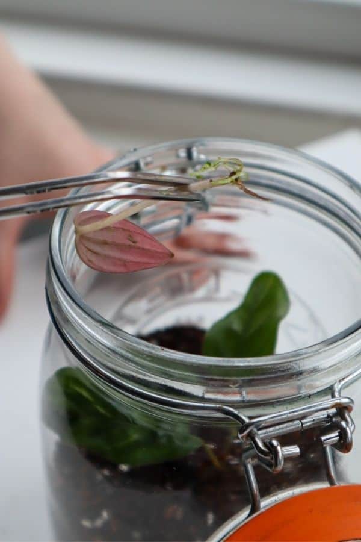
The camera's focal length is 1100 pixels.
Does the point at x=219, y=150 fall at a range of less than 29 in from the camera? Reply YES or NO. YES
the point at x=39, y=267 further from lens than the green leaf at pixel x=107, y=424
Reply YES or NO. YES
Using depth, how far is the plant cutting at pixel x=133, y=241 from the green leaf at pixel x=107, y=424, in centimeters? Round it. 6 cm
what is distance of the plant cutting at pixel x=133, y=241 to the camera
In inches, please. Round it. 12 in
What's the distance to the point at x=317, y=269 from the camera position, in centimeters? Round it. 42 cm
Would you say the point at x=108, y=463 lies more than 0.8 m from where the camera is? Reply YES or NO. NO
